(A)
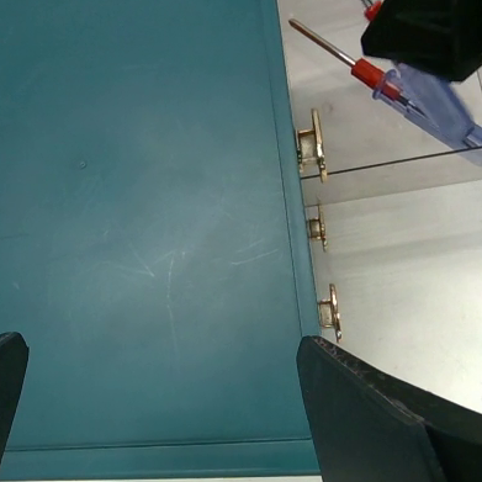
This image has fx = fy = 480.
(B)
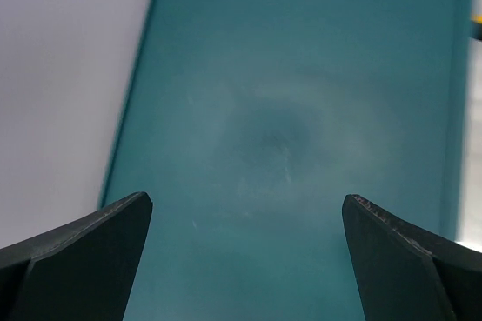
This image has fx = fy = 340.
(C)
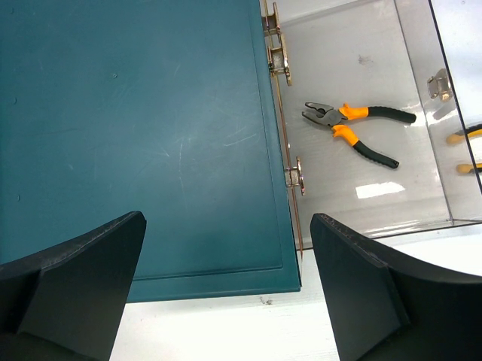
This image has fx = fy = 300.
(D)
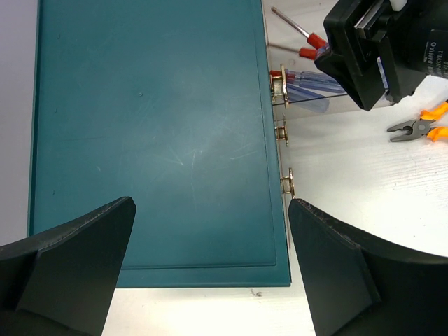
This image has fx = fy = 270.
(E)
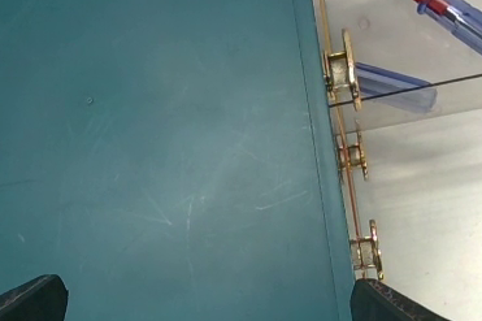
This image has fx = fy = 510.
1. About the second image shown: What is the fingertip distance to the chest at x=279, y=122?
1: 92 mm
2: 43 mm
1
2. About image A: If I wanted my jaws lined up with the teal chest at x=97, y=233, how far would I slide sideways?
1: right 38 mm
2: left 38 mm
2
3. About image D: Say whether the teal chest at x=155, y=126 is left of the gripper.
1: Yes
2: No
1
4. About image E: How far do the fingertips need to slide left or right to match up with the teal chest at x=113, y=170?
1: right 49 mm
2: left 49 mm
2
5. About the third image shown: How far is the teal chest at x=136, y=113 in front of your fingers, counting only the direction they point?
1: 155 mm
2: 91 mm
2
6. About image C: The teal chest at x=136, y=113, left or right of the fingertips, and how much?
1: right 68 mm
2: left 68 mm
2
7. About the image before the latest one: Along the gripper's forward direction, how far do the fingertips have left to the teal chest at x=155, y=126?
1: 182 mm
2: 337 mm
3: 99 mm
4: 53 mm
3
